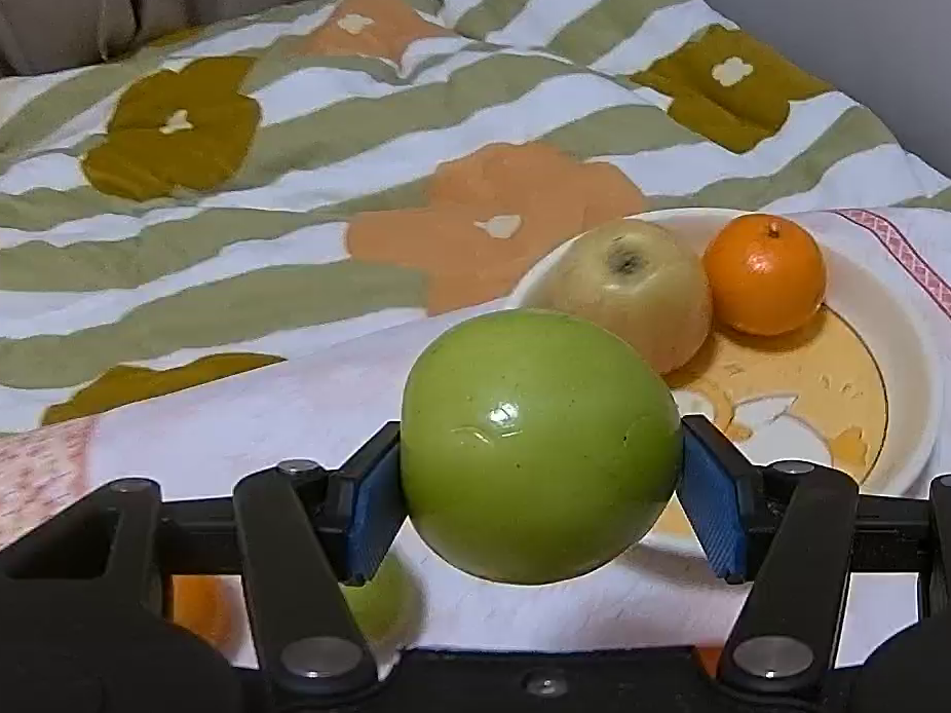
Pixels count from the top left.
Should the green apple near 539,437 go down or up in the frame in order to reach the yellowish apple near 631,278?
up
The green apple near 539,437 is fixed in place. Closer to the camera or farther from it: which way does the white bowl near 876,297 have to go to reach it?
closer
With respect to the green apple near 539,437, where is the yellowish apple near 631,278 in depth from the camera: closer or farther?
farther
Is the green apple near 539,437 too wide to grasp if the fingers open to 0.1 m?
no
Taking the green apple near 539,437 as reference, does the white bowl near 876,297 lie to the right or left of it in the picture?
right
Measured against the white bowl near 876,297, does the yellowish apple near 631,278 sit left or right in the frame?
left
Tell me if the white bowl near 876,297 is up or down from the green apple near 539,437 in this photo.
up
